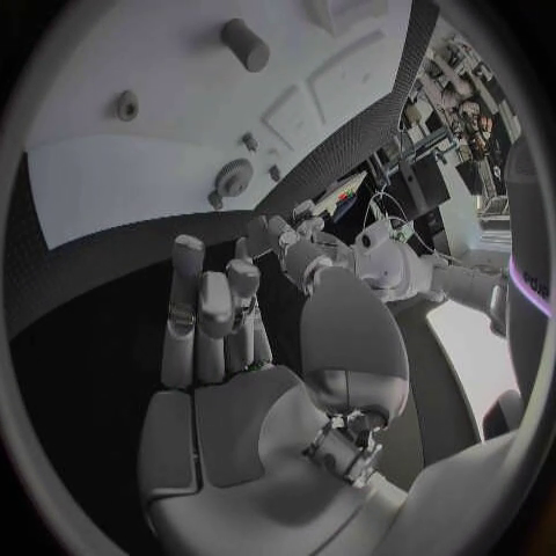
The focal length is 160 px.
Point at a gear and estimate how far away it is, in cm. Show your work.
Location: (235, 177)
Edge pixels: (219, 193), (249, 163)
Apparent size = sqrt((249 - 219)^2 + (193 - 163)^2) = 42 px
True size: about 5.7 cm
Distance = focal length * true size / apparent size = 160 * 5.7 / 42 = 21.7 cm
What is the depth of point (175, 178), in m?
0.146
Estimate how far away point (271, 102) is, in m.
0.130
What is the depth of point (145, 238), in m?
0.189
